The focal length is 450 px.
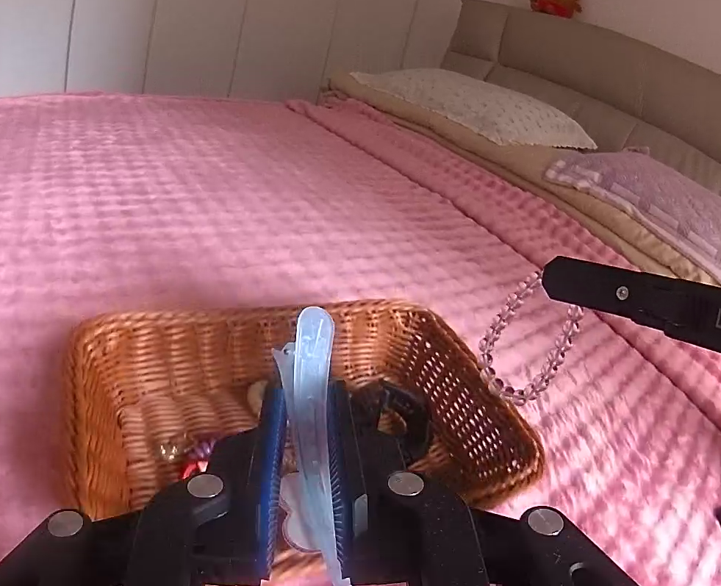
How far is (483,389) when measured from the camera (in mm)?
328

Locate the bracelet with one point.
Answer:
(528, 344)

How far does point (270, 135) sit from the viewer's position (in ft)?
3.191

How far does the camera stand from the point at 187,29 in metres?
1.622

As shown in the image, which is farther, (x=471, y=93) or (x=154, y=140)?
(x=471, y=93)

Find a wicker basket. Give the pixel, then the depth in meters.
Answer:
(103, 388), 0.259 meters

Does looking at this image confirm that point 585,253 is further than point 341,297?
Yes

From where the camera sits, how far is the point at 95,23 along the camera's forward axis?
1.369 meters

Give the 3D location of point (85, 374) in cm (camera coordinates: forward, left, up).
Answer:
(23.2, 16.3, -5.0)

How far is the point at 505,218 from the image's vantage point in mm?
860

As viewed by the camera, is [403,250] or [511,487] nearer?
[511,487]

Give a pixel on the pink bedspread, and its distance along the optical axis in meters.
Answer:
(87, 211), 0.477 meters

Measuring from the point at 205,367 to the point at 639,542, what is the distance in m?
0.399

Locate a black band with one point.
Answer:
(399, 406)

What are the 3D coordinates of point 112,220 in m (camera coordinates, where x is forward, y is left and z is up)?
(0.477, 0.294, 0.087)

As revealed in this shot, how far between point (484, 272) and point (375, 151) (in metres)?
0.527

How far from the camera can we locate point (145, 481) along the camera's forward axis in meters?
0.233

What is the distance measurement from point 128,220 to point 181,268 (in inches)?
4.81

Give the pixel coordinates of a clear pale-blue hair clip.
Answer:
(311,358)

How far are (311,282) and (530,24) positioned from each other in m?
1.596

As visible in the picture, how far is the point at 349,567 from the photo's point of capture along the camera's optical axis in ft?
0.229

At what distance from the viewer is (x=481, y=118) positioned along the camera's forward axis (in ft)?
3.645
